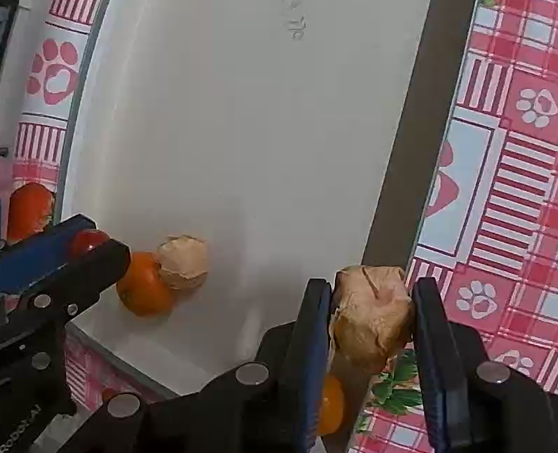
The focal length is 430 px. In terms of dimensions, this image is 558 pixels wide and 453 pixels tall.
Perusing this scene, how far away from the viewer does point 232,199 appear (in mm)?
231

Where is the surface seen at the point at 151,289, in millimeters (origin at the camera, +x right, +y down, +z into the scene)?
(-72, 35, 230)

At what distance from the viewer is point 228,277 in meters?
0.24

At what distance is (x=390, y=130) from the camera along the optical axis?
0.19 meters

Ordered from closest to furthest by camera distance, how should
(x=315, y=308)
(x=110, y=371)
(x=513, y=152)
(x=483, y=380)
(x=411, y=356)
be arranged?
(x=483, y=380)
(x=315, y=308)
(x=513, y=152)
(x=411, y=356)
(x=110, y=371)

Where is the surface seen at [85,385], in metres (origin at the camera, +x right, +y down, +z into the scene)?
(-0.166, 0.132, 0.315)

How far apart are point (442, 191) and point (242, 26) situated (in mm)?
139

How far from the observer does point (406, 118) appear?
7.37 inches

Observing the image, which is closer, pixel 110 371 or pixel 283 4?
pixel 283 4

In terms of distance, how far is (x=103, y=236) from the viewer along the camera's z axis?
181mm

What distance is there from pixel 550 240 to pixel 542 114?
0.06 metres

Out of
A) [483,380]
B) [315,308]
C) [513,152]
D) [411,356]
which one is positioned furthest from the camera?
[411,356]

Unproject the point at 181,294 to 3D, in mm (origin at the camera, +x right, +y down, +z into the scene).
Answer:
(-60, 41, 254)

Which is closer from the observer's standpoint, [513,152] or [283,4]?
[513,152]

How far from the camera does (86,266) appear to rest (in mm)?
162

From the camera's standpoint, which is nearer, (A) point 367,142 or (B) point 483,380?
(B) point 483,380

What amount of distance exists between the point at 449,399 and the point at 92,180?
0.865 ft

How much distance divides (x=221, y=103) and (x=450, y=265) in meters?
0.15

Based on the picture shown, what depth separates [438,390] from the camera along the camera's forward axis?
73mm

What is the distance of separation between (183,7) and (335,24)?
103 mm

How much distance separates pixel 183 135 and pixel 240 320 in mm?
109

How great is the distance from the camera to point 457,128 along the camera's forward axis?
181 mm

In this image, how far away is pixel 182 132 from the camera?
241 mm
